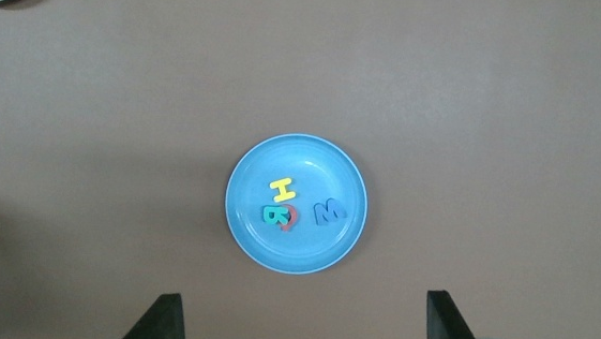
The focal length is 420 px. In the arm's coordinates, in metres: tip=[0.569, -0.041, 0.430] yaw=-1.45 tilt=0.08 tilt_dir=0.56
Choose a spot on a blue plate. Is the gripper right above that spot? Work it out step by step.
Blue plate: pixel (296, 192)
Where the gripper would land: (333, 175)
Gap right in the image ≈ -0.053 m
Gap up in the image ≈ -0.024 m
Image right, in the arm's axes = (cos(yaw), sin(yaw)) = (cos(-1.45), sin(-1.45)) = (0.121, -0.993)
Image up, in the arm's axes = (-sin(yaw), cos(yaw)) = (0.993, 0.121)
Move = gap right × image right + gap up × image up = -0.053 × (0.121, -0.993) + (-0.024) × (0.993, 0.121) = (-0.030, 0.050) m
Target = tip + move = (0.569, -0.041) + (-0.030, 0.050) = (0.539, 0.009) m
Length of the move = √((-0.030)² + 0.050²) = 0.058 m
Lined up (within 0.02 m)? 0.058 ≥ 0.02, so no
